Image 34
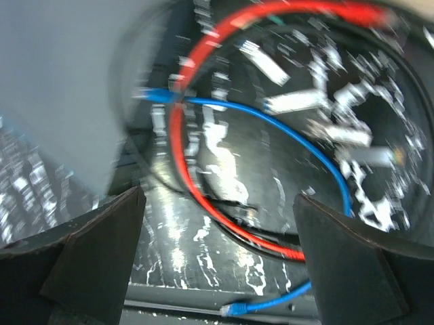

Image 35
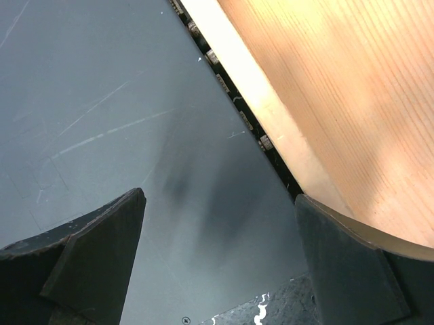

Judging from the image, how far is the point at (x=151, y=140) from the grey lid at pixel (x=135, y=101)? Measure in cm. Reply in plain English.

Approximately 2.6 centimeters.

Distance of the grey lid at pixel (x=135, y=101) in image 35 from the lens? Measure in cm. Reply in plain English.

Looks like 16.3 centimeters.

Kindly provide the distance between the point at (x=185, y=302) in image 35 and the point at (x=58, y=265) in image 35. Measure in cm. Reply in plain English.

Estimated: 11.7 centimeters.

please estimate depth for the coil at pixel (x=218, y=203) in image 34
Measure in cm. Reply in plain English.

It's 31.4 centimeters away.

